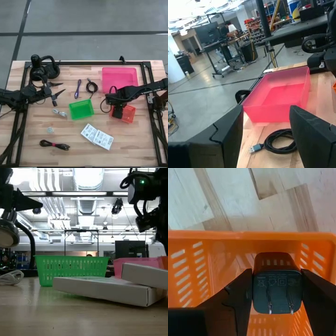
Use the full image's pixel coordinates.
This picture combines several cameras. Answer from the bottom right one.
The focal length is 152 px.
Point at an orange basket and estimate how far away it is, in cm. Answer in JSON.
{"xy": [186, 269], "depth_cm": 11.6}
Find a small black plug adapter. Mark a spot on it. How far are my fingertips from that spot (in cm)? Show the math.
Where the fingertips would meet: pixel (279, 276), depth ≈ 10.9 cm
Small black plug adapter: pixel (275, 286), depth ≈ 9.4 cm
Forward = object depth - fingertip depth = 9.4 - 10.9 = -1.5 cm
Right of the fingertips ≈ -0.4 cm
Down from the fingertips ≈ 0.4 cm
Straight-line distance = √(forward² + right² + down²) = √((-1.5)² + (-0.4)² + 0.4²) = 1.6 cm
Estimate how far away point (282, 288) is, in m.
0.095
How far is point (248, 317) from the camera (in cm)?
8.5
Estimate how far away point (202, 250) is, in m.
0.136
